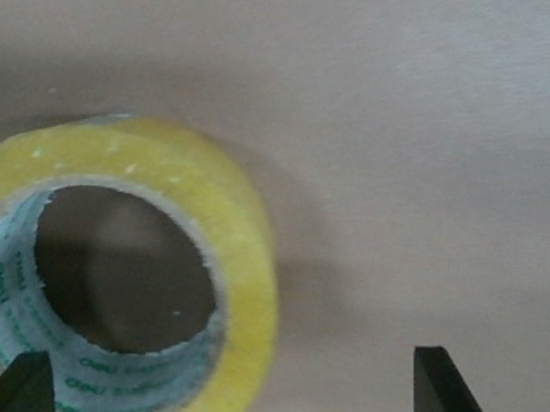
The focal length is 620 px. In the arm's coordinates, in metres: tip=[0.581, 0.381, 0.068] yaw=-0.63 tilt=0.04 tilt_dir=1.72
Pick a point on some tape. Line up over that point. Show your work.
Tape: at (238, 278)
Going straight down, the gripper lands at: (239, 332)
Error right in the picture ≈ 0.000 m
Error up in the picture ≈ 0.016 m
Picture right, in the arm's axes = (cos(yaw), sin(yaw)) = (cos(-0.63), sin(-0.63)) = (0.808, -0.589)
Picture up, in the arm's axes = (-sin(yaw), cos(yaw)) = (0.589, 0.808)
Move = error right × picture right + error up × picture up = 0.000 × (0.808, -0.589) + 0.016 × (0.589, 0.808) = (0.009, 0.013) m
Target = tip + move = (0.581, 0.381) + (0.009, 0.013) = (0.590, 0.394) m
Length of the move = √(0.009² + 0.013²) = 0.016 m
Lined up already (within 0.02 m)? 0.016 < 0.02, so yes
